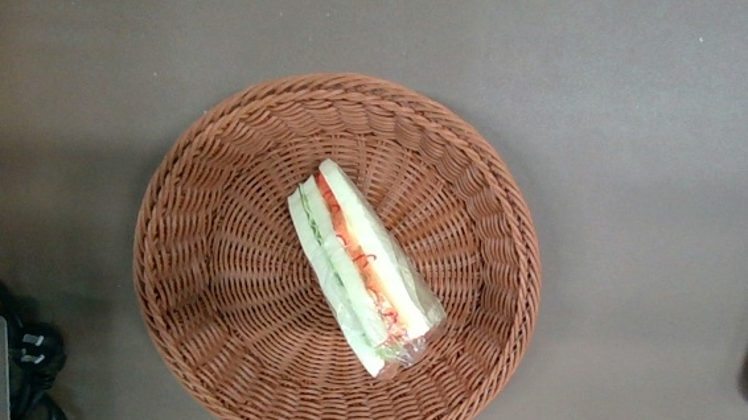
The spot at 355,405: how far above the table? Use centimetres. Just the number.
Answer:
2.1
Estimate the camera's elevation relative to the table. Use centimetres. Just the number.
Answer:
40.5
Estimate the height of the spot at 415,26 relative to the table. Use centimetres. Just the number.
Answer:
0.0
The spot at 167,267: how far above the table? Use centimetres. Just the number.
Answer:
4.2
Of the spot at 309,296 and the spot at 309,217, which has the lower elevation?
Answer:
spot at 309,296
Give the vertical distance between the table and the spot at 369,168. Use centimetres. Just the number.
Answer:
1.8
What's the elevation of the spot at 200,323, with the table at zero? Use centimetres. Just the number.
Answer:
2.6
